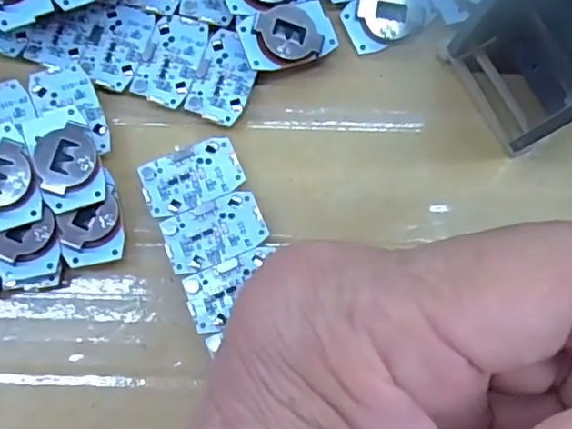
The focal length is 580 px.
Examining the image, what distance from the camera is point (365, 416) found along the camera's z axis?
0.291 feet

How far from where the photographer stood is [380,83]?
18.7cm

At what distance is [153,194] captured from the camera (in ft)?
0.56

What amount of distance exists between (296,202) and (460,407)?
3.18 inches

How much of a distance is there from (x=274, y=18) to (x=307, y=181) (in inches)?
1.96

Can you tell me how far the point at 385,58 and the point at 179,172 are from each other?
7.6 cm

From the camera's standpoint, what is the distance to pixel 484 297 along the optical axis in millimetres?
93

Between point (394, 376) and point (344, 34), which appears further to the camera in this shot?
point (344, 34)

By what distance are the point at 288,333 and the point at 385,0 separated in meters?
0.13

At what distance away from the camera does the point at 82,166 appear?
0.542 ft

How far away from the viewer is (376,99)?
0.608ft

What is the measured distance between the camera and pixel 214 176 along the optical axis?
17.4 cm

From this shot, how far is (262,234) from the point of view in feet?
0.56

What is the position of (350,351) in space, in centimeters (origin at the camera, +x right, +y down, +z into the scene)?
(1.0, 2.1, 8.9)

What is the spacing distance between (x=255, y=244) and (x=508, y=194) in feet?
0.26

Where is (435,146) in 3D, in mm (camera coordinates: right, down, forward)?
(46, -21, 180)

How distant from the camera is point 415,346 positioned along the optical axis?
9.0 centimetres

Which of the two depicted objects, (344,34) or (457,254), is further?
(344,34)

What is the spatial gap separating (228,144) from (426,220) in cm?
6.4

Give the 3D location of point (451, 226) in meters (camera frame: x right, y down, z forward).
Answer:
(0.050, 0.004, 0.176)

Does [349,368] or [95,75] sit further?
[95,75]
